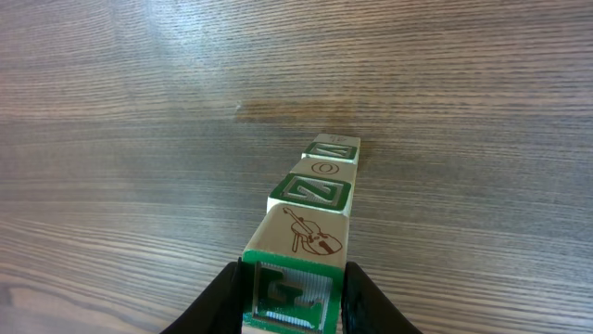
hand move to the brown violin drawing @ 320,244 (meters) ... right by 0.008 / up by 0.011 / forward by 0.002
